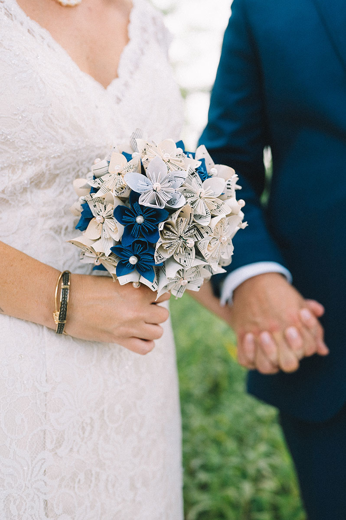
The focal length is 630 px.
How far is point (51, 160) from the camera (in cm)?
78.9
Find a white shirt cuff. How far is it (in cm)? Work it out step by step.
Position in the image: (247, 274)
Opposite edges: (221, 288), (280, 264)
Apparent span = √((280 − 221)² + (288 − 264)²) = 64 px
Real span ≈ 9.8 cm
Depth = focal length × real span / apparent span = 630 × 9.8 / 64 = 96.5 cm
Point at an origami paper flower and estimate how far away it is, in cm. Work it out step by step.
Position in the image: (164, 154)
Opposite edges: (137, 146), (197, 164)
Apparent span = √((197 − 137)² + (164 − 146)²) = 63 px
Real span ≈ 7.3 cm
Depth = focal length × real span / apparent span = 630 × 7.3 / 63 = 73.0 cm
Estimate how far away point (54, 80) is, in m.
0.774
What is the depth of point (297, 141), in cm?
95.5
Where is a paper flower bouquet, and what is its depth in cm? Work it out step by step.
Position in the image: (158, 215)
Opposite edges: (73, 206), (245, 224)
Apparent span = √((245 − 73)² + (224 − 206)²) = 173 px
Real span ≈ 19.8 cm
Depth = focal length × real span / apparent span = 630 × 19.8 / 173 = 72.1 cm
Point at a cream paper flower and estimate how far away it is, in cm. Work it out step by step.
Position in the image: (158, 185)
Opposite edges: (125, 175), (184, 197)
Apparent span = √((184 − 125)² + (197 − 175)²) = 63 px
Real span ≈ 7.0 cm
Depth = focal length × real span / apparent span = 630 × 7.0 / 63 = 70.0 cm
